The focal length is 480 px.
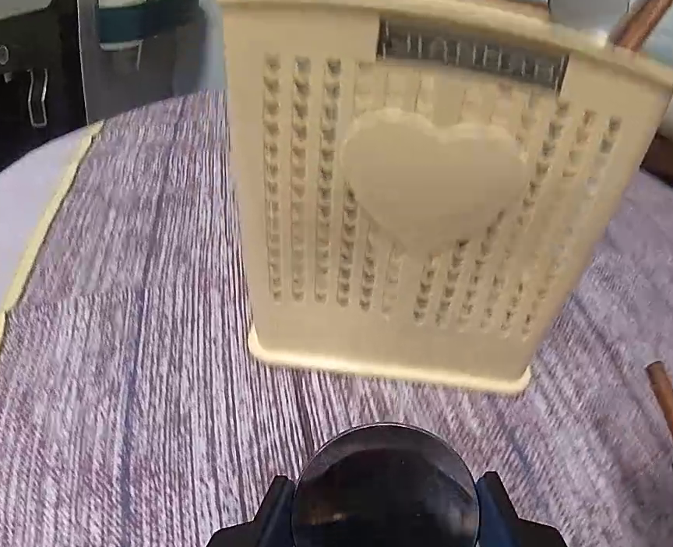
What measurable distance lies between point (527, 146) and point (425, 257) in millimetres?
55

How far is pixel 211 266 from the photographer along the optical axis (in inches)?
10.36

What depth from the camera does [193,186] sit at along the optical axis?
340mm

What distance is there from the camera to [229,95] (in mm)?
139

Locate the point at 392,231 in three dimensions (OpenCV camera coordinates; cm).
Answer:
(1.9, -1.5, 16.2)

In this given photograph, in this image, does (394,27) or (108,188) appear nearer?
(394,27)

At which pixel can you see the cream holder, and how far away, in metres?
(432, 206), 0.153 metres

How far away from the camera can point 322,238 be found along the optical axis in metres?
0.169

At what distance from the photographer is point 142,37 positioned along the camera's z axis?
2.011ft

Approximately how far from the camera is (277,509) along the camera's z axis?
0.319 feet

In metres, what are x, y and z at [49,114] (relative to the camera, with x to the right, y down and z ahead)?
(-0.468, -0.280, 0.650)

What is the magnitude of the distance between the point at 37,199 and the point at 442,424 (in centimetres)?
34.7

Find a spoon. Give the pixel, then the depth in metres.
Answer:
[385,530], 0.094 metres

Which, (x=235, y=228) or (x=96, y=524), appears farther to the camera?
(x=235, y=228)

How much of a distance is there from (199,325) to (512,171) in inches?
6.32

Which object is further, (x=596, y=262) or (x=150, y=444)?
(x=596, y=262)

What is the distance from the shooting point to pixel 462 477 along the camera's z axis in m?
0.100

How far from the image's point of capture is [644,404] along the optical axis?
20.1cm

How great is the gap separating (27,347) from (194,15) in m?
0.697
